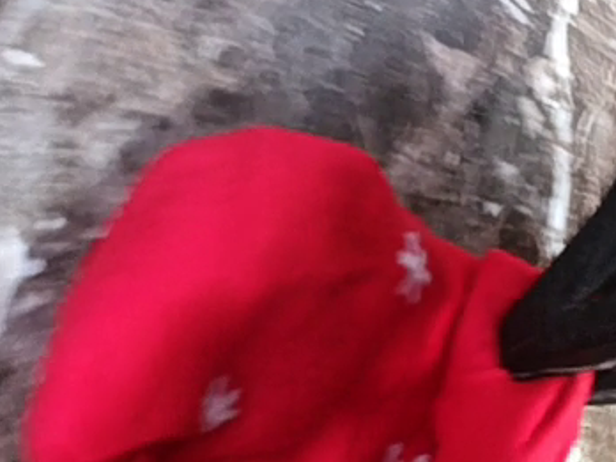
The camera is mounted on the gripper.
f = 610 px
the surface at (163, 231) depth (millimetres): 89
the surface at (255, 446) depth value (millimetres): 99
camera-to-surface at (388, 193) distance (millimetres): 107
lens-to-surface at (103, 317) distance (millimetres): 83
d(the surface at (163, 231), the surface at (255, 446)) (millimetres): 40
